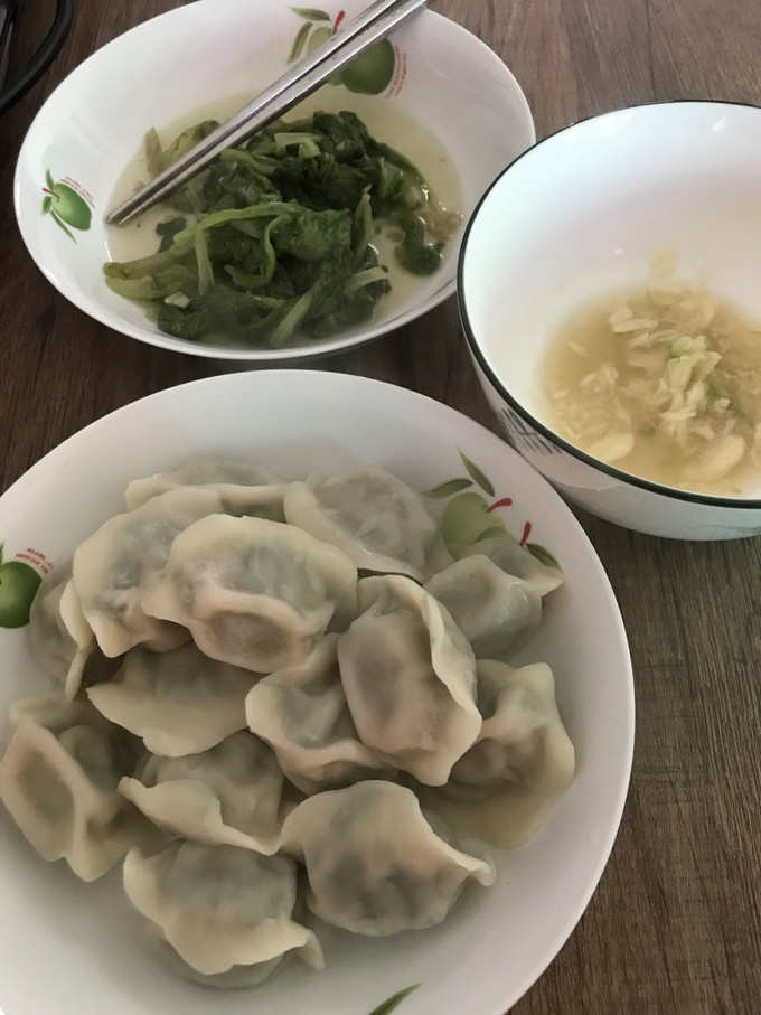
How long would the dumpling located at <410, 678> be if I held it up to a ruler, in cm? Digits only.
6.4

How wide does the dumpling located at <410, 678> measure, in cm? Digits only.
3.9

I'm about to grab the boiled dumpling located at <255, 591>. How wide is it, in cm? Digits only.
4.6

